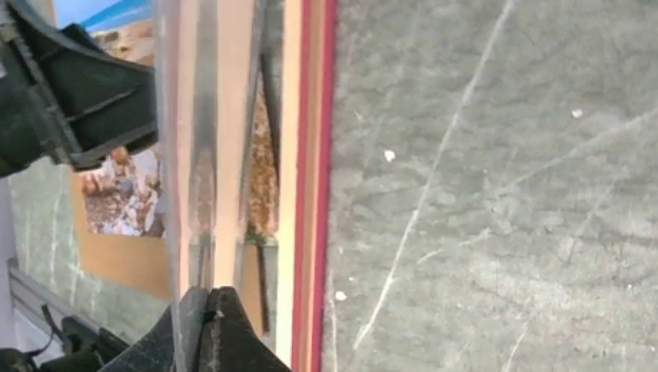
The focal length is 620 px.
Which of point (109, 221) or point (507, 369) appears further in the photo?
point (109, 221)

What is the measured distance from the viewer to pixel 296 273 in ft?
1.253

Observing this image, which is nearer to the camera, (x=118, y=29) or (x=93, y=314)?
(x=118, y=29)

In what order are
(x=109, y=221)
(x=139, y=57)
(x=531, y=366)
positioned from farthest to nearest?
1. (x=109, y=221)
2. (x=139, y=57)
3. (x=531, y=366)

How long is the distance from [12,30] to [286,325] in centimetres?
23.9

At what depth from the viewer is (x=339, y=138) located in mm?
366

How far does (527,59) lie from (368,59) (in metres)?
0.087

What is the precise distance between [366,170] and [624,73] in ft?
0.448

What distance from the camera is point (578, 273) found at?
0.929 ft

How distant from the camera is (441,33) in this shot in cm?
31.3

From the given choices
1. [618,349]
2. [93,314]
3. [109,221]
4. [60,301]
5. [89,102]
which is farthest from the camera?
[60,301]

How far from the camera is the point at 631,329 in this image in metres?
0.272

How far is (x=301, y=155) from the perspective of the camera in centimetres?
36.5

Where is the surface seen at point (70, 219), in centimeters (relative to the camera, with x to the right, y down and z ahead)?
(-28.4, 3.6, 64.9)

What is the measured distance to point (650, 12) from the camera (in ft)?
0.831

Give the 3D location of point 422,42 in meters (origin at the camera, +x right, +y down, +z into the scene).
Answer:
(0.044, -0.071, 0.321)

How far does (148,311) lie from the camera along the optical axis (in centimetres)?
55.6

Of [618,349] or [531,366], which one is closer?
[618,349]

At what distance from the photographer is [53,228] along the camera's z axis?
690mm

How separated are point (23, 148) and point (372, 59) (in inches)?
8.38

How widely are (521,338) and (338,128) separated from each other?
0.148 meters

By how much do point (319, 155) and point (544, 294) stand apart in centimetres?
14.3

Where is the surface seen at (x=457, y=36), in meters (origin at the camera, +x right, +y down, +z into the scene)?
(0.058, -0.070, 0.307)
